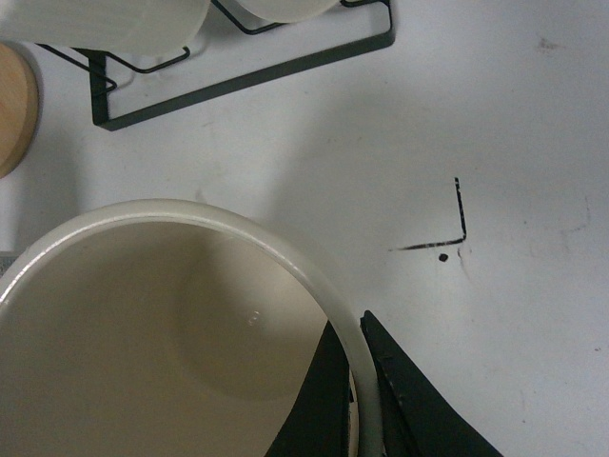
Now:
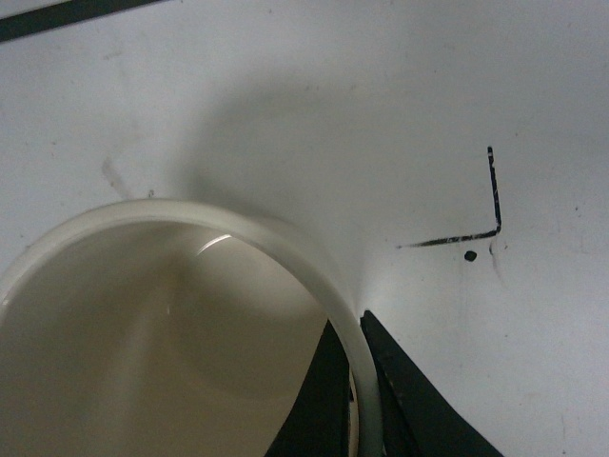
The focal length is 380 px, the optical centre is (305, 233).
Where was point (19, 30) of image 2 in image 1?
[156, 112]
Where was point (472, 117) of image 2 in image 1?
[443, 157]
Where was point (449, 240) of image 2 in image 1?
[427, 245]
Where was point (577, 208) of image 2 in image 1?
[525, 222]
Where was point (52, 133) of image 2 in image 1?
[168, 174]
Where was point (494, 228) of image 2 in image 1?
[461, 237]
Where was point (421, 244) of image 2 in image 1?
[406, 248]
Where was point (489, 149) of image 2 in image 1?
[456, 179]
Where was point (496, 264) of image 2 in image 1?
[463, 264]
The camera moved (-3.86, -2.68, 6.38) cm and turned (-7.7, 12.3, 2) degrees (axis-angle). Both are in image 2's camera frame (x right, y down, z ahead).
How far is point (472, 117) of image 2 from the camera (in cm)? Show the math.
In image 1: (443, 157)
Lens distortion: small
With the camera's turn undone = (443, 157) rotated by (7.7, -12.3, -2) degrees = (356, 104)
Shift in x = 356 - 472 = -116 px
Pixels from centre = 356 - 305 = 51 px
Depth = (focal length * move right - pixels from centre * move ahead) / shift = (380 * (-3.86) - 51 * 6.38) / (-116) = (-1466.8 - 325.38) / (-116) = -1792.18 / (-116) = 15.4 cm
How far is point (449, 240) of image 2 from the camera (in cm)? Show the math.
In image 1: (427, 245)
Lens distortion: small
With the camera's turn undone = (427, 245) rotated by (7.7, -12.3, -2) degrees = (341, 191)
Shift in x = 341 - 449 = -108 px
Pixels from centre = 341 - 305 = 36 px
Depth = (focal length * move right - pixels from centre * move ahead) / shift = (380 * (-3.86) - 36 * 6.38) / (-108) = (-1466.8 - 229.68) / (-108) = -1696.48 / (-108) = 15.7 cm
